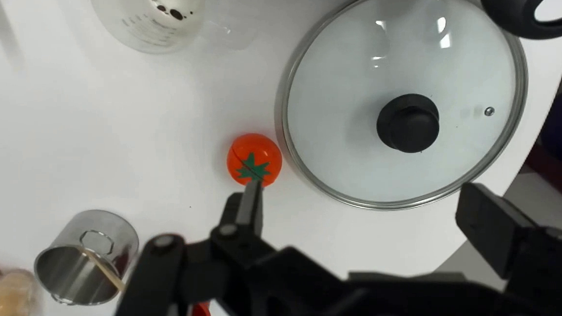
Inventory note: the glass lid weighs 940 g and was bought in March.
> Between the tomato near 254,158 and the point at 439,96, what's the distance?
About 211 mm.
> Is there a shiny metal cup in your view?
Yes, there is.
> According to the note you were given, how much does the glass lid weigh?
940 g
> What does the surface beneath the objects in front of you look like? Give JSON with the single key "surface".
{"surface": "plain white surface"}
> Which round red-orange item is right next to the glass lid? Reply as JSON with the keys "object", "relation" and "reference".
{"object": "tomato", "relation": "next to", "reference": "glass lid"}
